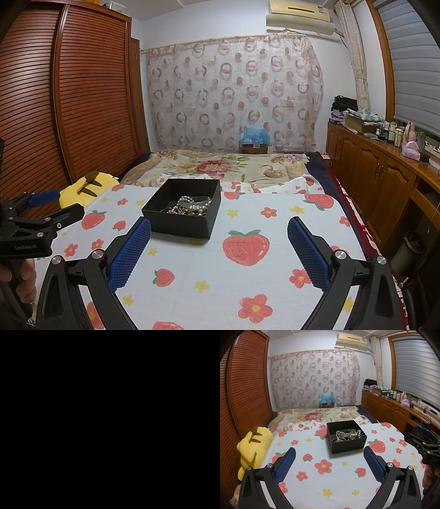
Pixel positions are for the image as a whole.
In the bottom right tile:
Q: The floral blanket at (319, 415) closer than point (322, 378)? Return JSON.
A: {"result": true}
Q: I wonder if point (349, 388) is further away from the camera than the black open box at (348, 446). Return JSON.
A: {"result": true}
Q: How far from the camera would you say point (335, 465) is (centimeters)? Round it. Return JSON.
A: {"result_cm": 25}
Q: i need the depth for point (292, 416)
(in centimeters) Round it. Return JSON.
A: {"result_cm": 118}
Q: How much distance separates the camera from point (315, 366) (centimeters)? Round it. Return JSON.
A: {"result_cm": 168}
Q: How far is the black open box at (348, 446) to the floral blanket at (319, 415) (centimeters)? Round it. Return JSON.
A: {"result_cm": 100}
